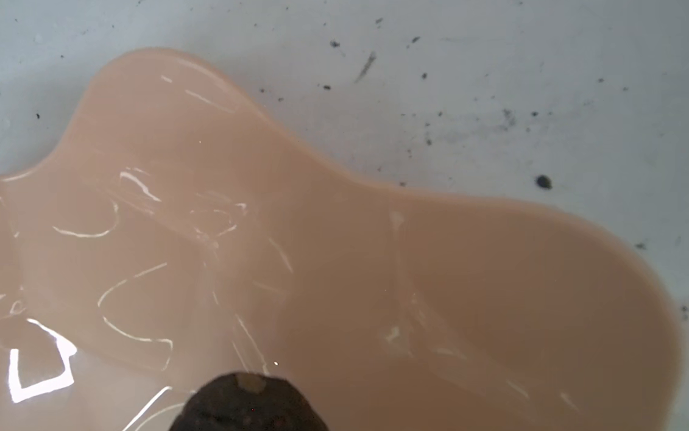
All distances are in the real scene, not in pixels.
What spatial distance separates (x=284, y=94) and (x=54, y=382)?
0.423 feet

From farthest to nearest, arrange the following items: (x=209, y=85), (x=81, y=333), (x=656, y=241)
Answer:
(x=656, y=241) > (x=81, y=333) > (x=209, y=85)

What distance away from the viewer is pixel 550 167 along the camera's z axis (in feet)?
0.508

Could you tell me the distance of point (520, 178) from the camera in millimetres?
154

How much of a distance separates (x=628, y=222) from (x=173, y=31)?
0.170 meters

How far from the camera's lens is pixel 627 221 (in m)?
0.154

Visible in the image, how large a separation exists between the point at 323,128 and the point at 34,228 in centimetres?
10.2

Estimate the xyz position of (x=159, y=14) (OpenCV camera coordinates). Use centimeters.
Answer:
(-7.6, -7.8, 15.8)

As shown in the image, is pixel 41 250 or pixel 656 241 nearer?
pixel 41 250

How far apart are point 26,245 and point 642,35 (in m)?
0.202

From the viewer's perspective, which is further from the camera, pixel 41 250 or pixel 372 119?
pixel 372 119

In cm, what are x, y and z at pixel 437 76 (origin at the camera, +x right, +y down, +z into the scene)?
(3.0, -4.5, 15.7)

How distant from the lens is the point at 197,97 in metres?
0.091

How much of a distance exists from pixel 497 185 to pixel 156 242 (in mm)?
113

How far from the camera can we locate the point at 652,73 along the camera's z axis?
0.159 metres

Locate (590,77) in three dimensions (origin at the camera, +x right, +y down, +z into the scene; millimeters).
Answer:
(75, -41, 158)

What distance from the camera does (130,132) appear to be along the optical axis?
3.72 inches

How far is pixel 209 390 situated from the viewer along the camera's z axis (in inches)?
3.40

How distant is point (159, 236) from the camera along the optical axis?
0.115 metres

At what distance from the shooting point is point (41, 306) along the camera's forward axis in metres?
0.113

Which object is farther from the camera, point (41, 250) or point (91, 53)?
point (91, 53)

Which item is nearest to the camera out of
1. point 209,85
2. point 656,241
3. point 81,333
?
point 209,85

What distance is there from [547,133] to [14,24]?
0.218 m
